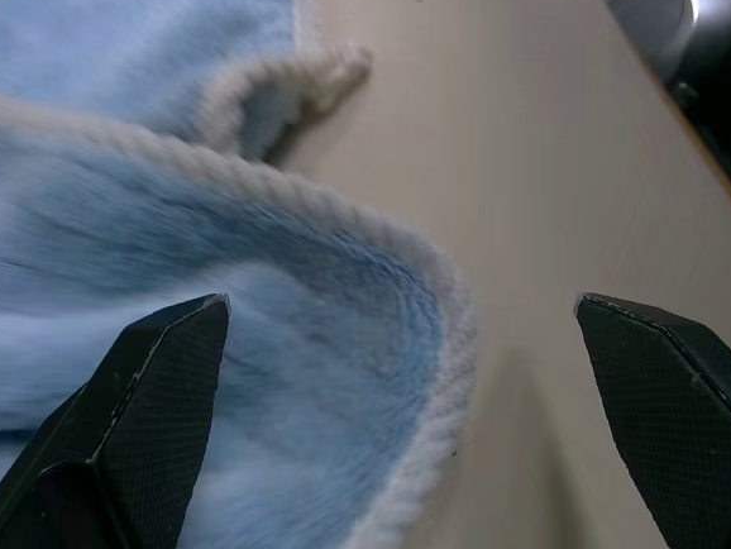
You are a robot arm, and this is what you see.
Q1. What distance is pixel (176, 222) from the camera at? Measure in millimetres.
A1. 104

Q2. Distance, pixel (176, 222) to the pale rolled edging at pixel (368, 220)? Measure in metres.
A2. 0.041

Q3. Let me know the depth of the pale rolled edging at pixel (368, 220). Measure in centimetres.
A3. 10.2

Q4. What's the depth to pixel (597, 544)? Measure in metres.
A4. 0.096

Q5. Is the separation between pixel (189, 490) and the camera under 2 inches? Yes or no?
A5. no

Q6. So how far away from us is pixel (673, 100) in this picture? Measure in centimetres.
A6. 15.0

